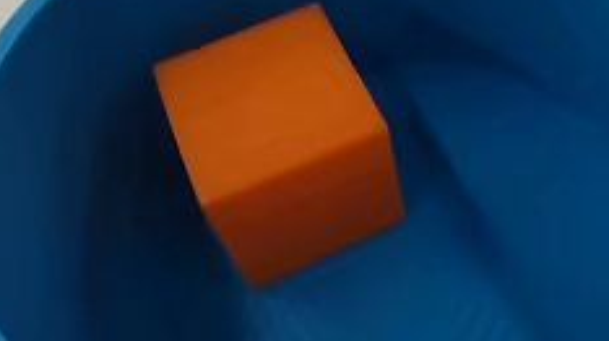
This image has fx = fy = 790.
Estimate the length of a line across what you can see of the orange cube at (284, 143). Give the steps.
Real size ≈ 7.4 cm
Edge pixels: (240, 32), (330, 257)
Size in pixels = √((330 - 240)² + (257 - 32)²) = 242 px
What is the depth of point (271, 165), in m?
0.201
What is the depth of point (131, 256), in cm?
22.9
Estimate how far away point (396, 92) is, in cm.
26.3
